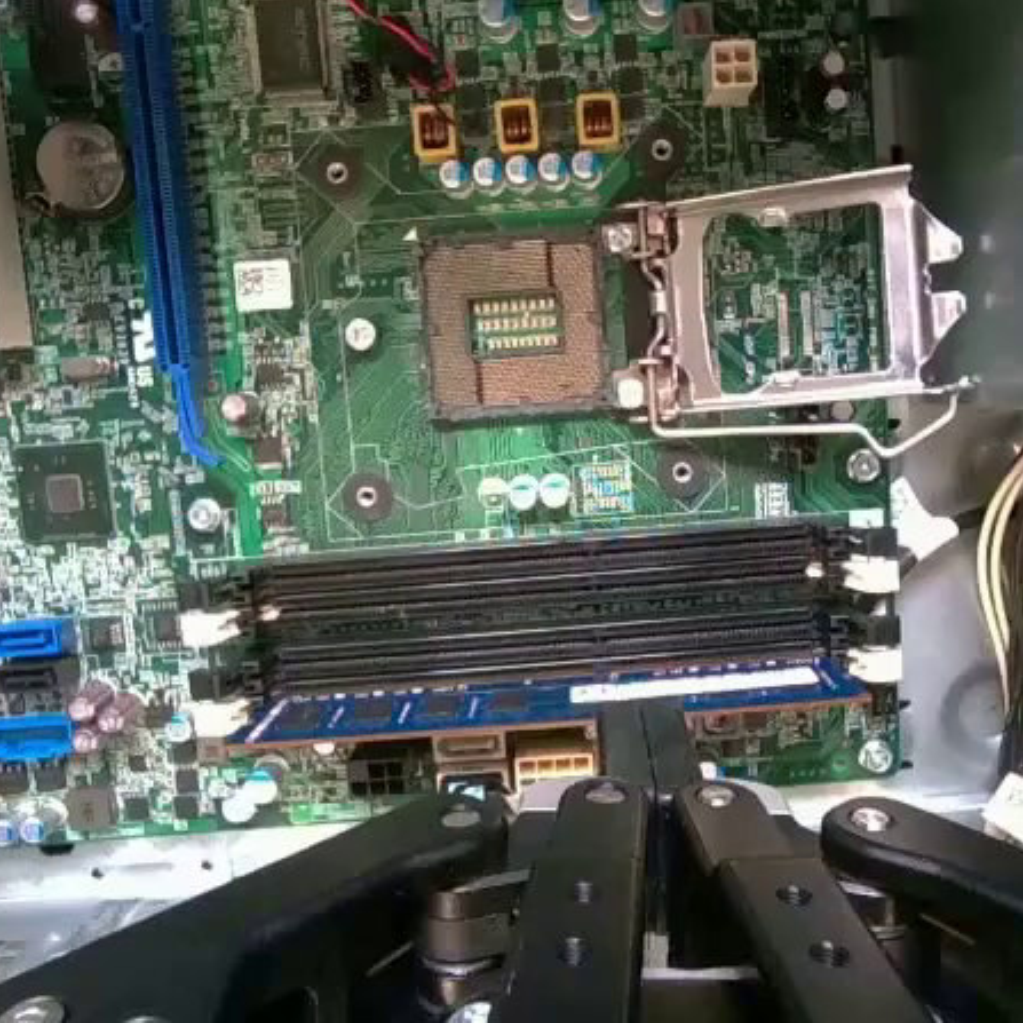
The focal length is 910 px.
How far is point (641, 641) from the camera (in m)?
0.213
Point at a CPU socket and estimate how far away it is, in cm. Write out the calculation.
Position in the image: (511, 326)
Edge pixels: (507, 237), (520, 410)
Size in pixels = sqrt((520 - 507)^2 + (410 - 237)^2) = 173 px
True size ≈ 4.0 cm
Distance = focal length * true size / size in pixels = 910 * 4.0 / 173 = 21.0 cm
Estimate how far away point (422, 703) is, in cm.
20.1
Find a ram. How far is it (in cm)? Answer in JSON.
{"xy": [552, 703], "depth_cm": 19.4}
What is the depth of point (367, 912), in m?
0.097
